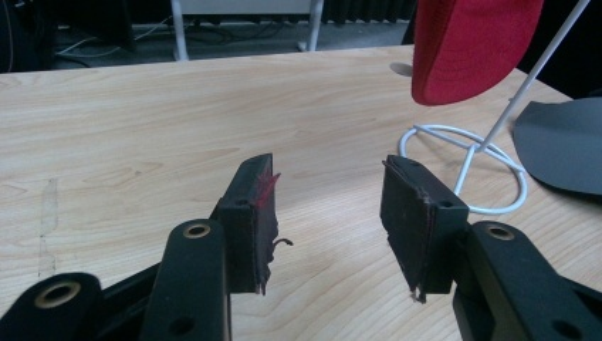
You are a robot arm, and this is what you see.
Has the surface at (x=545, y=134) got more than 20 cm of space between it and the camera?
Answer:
Yes.
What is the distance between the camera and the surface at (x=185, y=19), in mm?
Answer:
~1844 mm.
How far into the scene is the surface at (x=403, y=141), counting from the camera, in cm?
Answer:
~34.6 cm.
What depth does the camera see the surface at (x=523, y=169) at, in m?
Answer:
~0.338 m.
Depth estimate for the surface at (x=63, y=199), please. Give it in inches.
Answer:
~9.3 in.
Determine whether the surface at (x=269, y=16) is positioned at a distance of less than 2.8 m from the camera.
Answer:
Yes.
